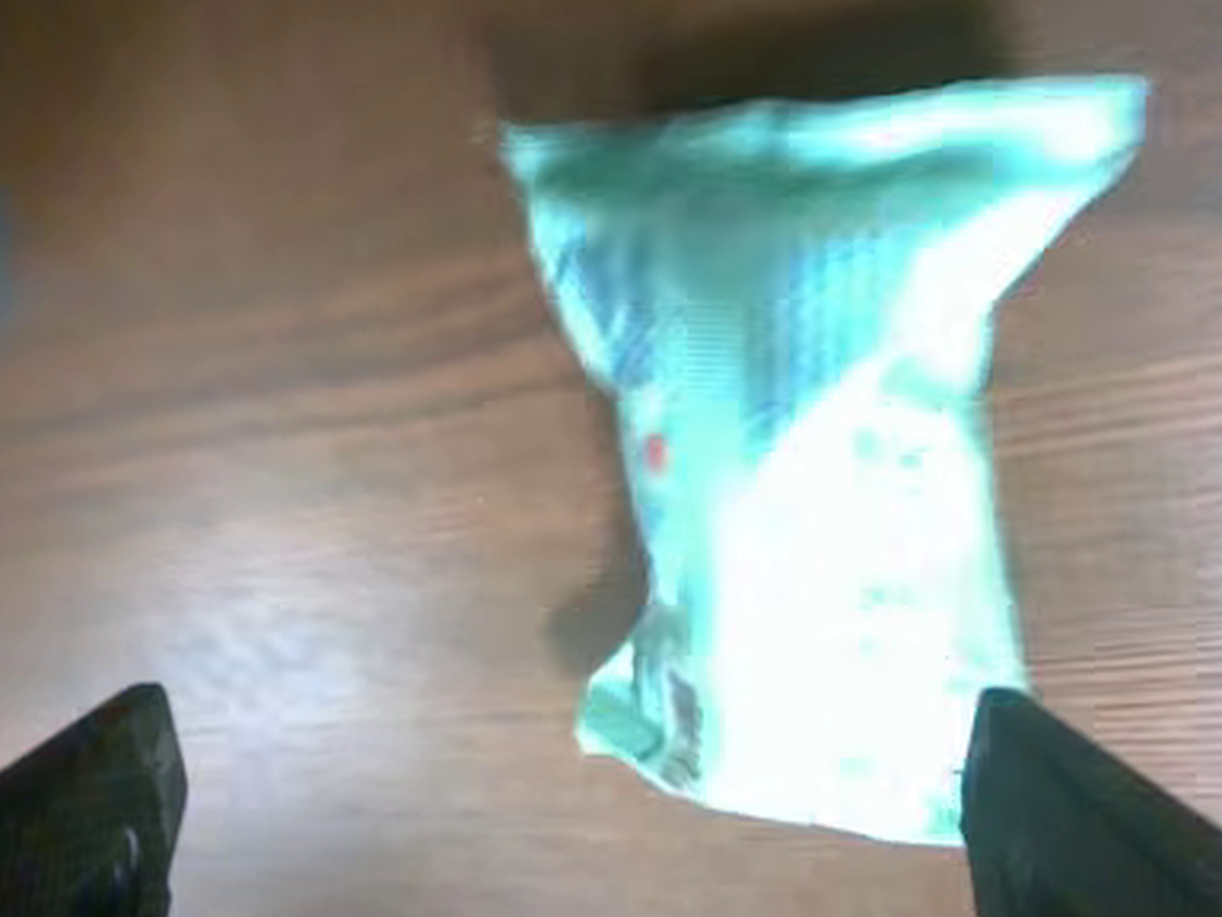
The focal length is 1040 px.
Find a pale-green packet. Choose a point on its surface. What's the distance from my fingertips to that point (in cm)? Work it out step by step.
Where the fingertips would meet: at (574, 739), depth ≈ 9.5 cm
Pale-green packet: at (822, 523), depth ≈ 13.9 cm
Ahead = object depth − fingertip depth = 13.9 − 9.5 = 4.4 cm
Right of the fingertips ≈ 3.3 cm
Down from the fingertips ≈ -1.3 cm
Straight-line distance = √(ahead² + right² + down²) = √(4.4² + 3.3² + (-1.3)²) = 5.7 cm
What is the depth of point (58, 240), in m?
0.22
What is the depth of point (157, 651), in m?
0.26
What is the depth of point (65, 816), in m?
0.07
